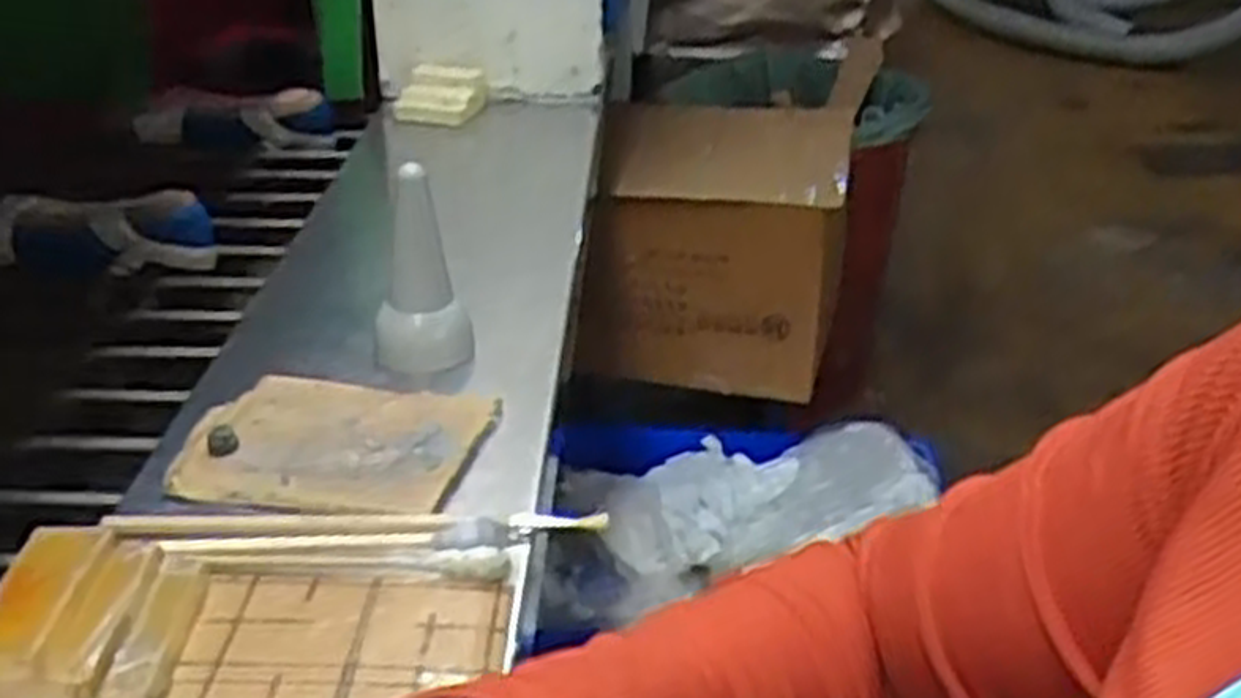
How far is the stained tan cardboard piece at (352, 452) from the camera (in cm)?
76.3
